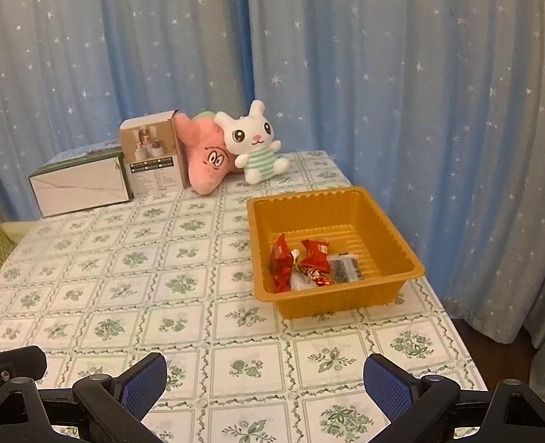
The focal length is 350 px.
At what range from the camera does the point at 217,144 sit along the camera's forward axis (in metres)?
0.827

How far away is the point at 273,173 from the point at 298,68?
0.317 metres

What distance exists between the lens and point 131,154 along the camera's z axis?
0.799 m

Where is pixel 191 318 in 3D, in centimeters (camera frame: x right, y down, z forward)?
(-11.2, 13.1, 46.8)

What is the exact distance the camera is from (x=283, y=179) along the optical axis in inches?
33.38

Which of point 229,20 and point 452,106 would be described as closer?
point 229,20

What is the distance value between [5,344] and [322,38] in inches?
39.61

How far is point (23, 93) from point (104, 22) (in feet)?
1.494

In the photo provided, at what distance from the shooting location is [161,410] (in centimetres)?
34.2

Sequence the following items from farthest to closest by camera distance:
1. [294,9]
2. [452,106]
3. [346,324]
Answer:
[452,106] > [294,9] > [346,324]

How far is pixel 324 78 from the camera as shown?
37.54 inches

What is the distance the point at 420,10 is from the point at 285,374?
0.934m

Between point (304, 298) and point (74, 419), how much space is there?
1.184ft

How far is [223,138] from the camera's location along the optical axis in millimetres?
824

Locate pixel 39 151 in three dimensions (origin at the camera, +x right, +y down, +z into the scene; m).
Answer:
(-0.922, -0.314, 1.197)

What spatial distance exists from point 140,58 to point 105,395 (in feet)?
3.638

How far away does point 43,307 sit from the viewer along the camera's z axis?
0.512m

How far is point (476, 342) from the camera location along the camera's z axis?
4.042ft

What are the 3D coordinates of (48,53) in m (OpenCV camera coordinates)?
(-0.765, -0.623, 0.973)

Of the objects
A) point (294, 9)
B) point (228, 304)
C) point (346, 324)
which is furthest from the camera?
point (294, 9)

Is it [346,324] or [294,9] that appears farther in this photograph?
[294,9]

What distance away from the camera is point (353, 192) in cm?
62.8

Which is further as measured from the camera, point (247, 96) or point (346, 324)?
point (247, 96)
